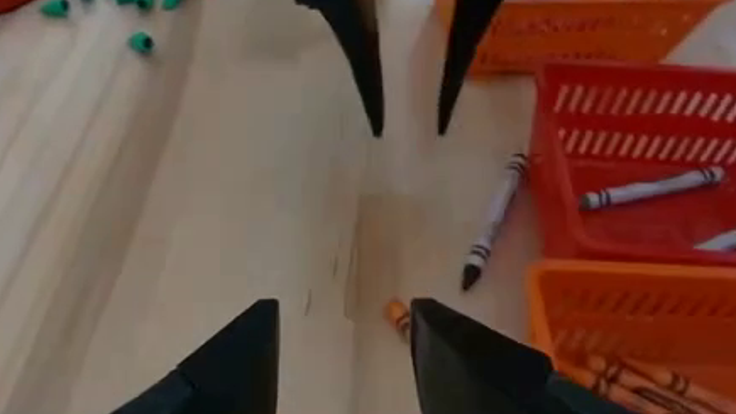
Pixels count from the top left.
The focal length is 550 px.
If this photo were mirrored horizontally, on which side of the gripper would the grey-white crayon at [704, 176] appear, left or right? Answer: left
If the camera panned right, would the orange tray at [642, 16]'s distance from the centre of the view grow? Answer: no
